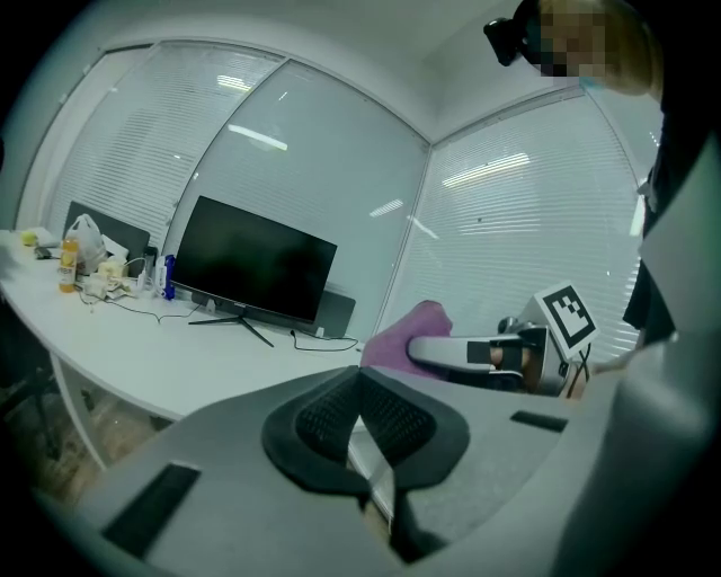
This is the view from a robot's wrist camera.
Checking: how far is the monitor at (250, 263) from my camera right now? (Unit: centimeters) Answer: around 58 cm
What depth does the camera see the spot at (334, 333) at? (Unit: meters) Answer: around 0.90 m
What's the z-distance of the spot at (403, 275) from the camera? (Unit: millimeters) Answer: around 1029 mm
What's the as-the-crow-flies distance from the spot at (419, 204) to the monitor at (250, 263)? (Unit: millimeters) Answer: around 1062 mm
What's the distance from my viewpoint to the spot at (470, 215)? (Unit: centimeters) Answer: around 72 cm
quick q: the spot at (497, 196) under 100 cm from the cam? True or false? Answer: true
